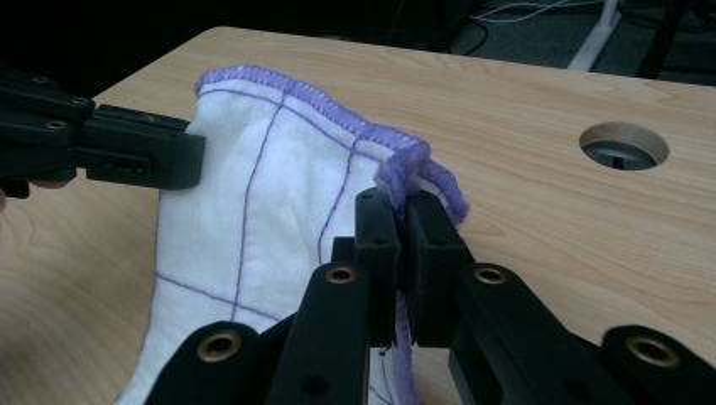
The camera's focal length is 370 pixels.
The depth of the spot at 238,56 exceeds that of the spot at 512,174 by two hundred twenty-one millimetres.
The photo places the spot at 526,179 at a depth of two hundred thirty-eight millimetres.
Comparing the spot at 58,134 with the spot at 640,118, the nearer to the camera is the spot at 58,134.
Comparing how far the spot at 161,340 and the spot at 277,198 are from the camera, the farther is the spot at 161,340.
The straight-line distance between the spot at 640,118 and the spot at 238,56 is four hundred twenty-six millimetres.
Measured point to point, the spot at 526,179 and the spot at 58,134 are two hundred forty millimetres apart.
